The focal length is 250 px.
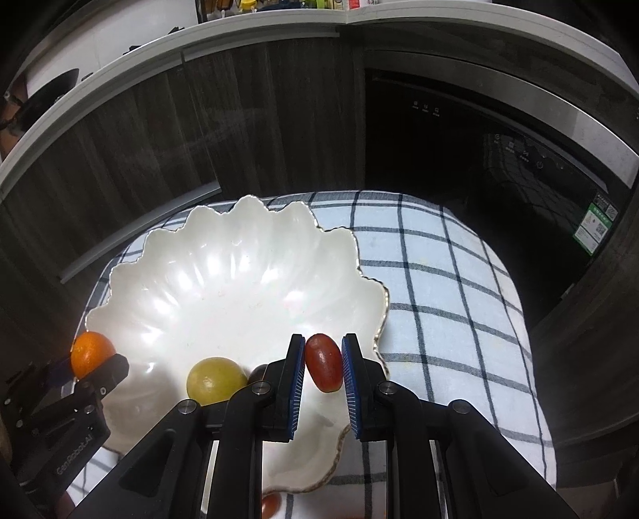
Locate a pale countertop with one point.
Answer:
(279, 28)

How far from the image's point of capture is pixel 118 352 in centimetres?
17.7

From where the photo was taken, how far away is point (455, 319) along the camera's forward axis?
0.209m

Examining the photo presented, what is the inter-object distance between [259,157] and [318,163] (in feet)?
0.548

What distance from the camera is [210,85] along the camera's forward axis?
13.94 inches

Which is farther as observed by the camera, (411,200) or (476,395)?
(411,200)

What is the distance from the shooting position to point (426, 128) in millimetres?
391

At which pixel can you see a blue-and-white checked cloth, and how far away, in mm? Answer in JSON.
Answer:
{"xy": [439, 288], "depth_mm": 233}

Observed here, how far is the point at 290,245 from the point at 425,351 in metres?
0.160

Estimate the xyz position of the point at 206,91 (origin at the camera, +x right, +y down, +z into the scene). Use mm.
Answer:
(-240, -381, 360)

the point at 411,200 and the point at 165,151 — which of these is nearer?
the point at 411,200

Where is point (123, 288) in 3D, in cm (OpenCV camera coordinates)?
(-21.8, 1.4, 20.4)

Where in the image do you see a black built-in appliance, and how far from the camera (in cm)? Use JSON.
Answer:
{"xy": [459, 132], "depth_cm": 32.9}

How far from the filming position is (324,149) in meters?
0.603

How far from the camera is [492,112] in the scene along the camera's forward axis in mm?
247

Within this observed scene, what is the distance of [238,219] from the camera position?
25.1 cm

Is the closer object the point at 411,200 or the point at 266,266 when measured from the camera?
the point at 266,266

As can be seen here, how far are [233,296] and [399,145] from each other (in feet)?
1.587

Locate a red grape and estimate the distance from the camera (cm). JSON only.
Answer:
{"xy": [323, 361], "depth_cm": 10.7}

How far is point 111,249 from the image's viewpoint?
46.3 cm

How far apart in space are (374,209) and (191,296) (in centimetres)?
25.4
